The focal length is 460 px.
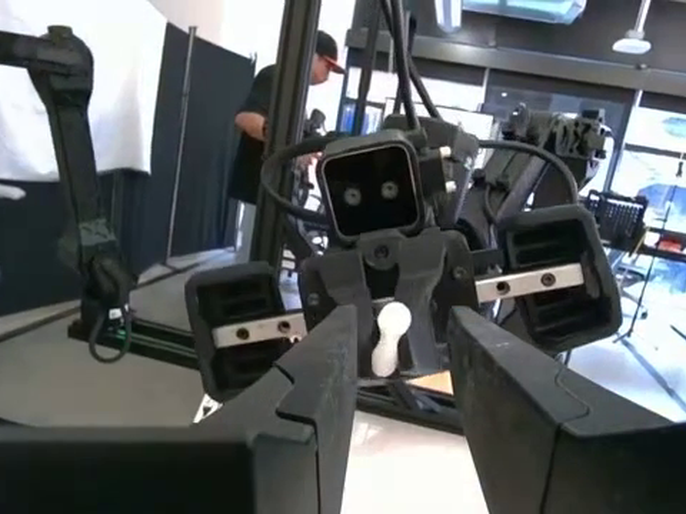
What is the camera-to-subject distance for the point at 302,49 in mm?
558

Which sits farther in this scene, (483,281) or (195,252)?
(195,252)

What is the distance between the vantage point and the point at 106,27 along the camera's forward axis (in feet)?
8.169

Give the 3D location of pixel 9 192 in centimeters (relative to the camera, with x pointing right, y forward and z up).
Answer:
(-133.9, 192.6, 26.2)

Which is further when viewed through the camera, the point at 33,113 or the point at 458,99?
the point at 458,99

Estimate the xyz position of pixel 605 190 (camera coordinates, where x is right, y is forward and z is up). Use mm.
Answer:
(2139, 3649, 542)

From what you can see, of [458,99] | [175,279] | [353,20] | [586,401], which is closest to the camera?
[586,401]

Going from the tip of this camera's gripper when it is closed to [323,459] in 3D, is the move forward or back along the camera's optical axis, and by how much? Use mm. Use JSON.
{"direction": "back", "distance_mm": 46}

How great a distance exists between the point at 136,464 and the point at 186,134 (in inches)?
140.69

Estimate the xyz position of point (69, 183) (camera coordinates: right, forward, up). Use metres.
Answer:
(-0.383, 0.668, 0.103)

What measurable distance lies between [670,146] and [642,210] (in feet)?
3.070

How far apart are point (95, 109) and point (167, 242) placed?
3.689 feet

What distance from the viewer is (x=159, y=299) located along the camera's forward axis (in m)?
2.891

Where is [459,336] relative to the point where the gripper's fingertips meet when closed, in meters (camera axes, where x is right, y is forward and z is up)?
(0.008, -0.013, 0.001)

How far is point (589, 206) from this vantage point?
11.895 feet

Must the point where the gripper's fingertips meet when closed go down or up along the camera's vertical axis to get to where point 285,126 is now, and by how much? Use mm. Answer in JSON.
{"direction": "up", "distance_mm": 178}

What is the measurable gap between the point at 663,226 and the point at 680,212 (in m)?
0.201

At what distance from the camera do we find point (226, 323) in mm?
217

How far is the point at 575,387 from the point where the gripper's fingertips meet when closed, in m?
0.045

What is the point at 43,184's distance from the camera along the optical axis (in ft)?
8.025

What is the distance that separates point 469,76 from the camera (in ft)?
14.739

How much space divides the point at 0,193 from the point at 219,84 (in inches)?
78.22

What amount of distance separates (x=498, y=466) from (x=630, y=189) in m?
4.759

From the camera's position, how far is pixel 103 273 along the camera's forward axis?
66.3cm

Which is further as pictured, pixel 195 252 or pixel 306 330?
pixel 195 252

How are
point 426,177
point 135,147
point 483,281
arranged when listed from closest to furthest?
point 483,281
point 426,177
point 135,147

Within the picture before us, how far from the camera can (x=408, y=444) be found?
558 mm
